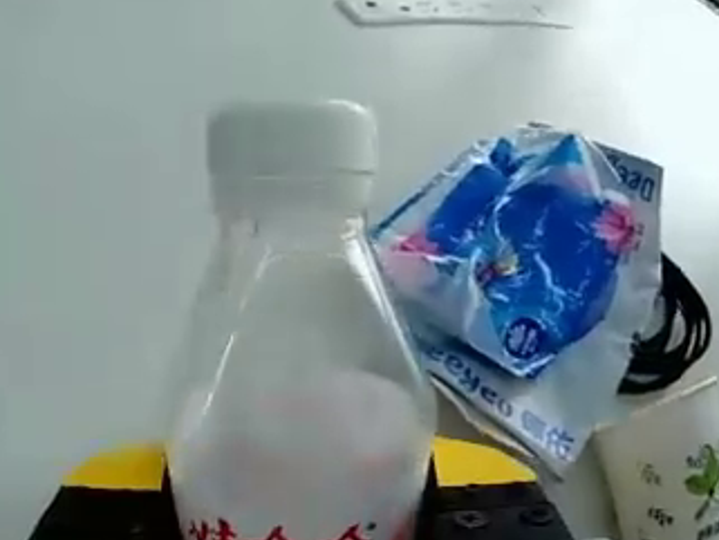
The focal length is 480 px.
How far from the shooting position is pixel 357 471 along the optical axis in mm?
72

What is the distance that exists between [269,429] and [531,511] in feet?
0.17

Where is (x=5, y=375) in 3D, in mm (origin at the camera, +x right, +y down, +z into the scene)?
(-157, 51, 166)

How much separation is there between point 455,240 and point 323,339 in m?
0.14

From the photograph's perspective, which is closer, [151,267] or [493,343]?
[493,343]

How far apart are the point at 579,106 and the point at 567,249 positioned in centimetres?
21.5

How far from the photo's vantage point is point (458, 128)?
310mm

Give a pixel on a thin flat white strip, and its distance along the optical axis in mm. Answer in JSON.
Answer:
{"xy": [458, 12], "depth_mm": 426}

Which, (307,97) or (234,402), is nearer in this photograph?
(234,402)

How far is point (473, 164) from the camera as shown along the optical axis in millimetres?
254

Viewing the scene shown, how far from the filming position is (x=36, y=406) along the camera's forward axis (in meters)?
0.16

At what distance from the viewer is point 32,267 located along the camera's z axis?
197 millimetres

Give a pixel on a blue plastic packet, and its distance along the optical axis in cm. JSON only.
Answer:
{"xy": [538, 236], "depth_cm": 22.1}

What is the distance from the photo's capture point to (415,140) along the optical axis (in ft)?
0.97

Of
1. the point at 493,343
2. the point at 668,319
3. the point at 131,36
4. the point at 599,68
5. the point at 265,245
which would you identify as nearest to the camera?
the point at 265,245

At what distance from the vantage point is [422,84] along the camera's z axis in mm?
335

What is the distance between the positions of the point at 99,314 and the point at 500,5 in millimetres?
508

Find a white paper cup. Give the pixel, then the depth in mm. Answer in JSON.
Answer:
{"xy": [668, 478], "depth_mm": 145}

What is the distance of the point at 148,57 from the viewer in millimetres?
306

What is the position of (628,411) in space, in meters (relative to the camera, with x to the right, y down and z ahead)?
(0.143, 0.075, 0.213)

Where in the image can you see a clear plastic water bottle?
(292, 444)
